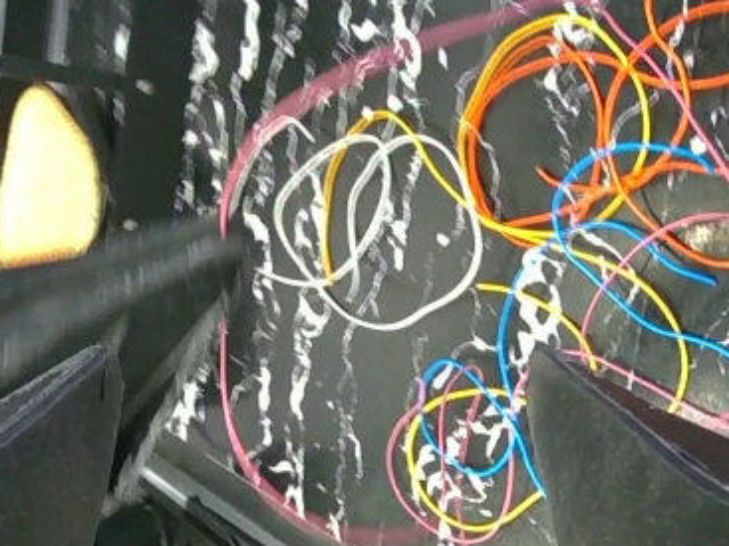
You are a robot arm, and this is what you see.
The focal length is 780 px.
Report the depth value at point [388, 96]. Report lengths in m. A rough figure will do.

I'd say 0.44 m.

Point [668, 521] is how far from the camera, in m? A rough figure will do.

About 0.09 m.

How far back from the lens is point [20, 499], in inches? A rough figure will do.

Estimated at 4 in.

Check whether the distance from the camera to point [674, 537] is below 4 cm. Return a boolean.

False

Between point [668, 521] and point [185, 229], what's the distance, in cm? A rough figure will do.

About 13 cm, straight-line.

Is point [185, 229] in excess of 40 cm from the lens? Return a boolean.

False

